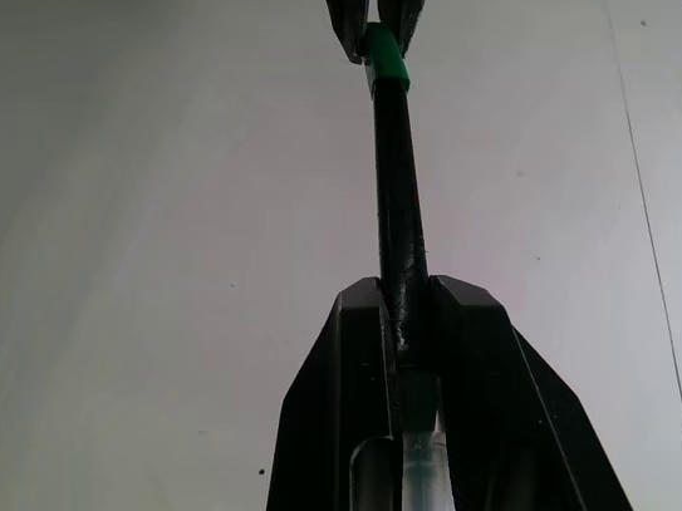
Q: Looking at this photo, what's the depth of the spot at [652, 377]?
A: Somewhere near 10.8 in.
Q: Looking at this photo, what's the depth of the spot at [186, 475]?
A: Somewhere near 5.6 in.
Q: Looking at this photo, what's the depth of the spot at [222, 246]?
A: Somewhere near 7.4 in.
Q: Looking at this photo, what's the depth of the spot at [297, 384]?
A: Somewhere near 2.6 in.
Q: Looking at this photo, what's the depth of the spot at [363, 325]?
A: Somewhere near 2.8 in.
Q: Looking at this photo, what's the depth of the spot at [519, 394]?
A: Somewhere near 2.5 in.
